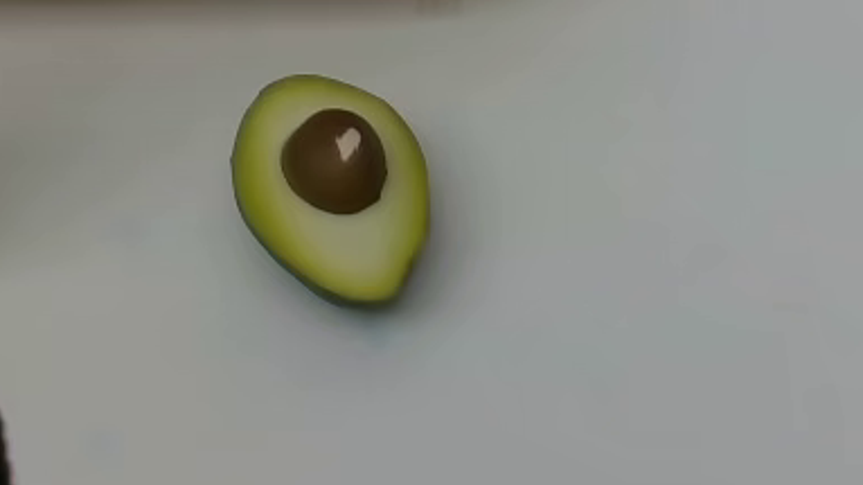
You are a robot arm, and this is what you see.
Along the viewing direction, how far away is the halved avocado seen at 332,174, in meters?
about 0.441 meters
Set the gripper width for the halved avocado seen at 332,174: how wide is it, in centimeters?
about 7.3 centimeters
